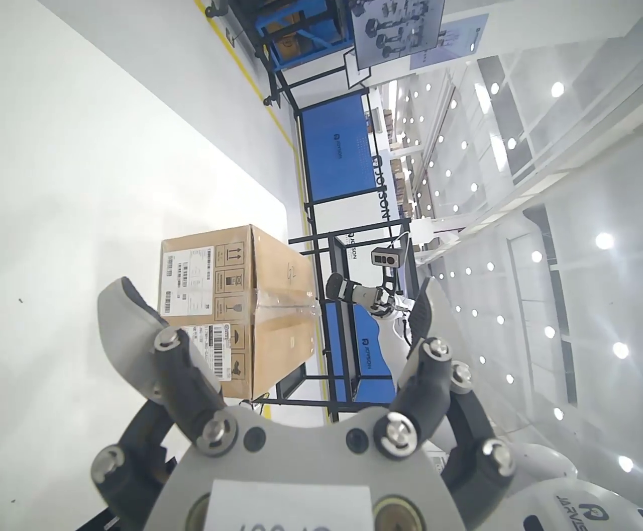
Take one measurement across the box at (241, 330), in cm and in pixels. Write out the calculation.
Real span ≈ 23.8 cm
Endpoints: (225, 229), (253, 398)
Span in the image = √((253 - 225)² + (398 - 229)²) = 171 px
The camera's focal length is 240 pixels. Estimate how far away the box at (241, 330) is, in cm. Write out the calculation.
Distance from the camera = focal length · real span / span in the image = 240 · 23.8 / 171 = 33.4 cm
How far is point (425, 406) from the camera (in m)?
0.064
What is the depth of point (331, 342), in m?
3.252
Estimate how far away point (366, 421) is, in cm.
6.3
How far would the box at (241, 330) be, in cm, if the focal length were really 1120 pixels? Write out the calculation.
Distance from the camera = focal length · real span / span in the image = 1120 · 23.8 / 171 = 155.9 cm
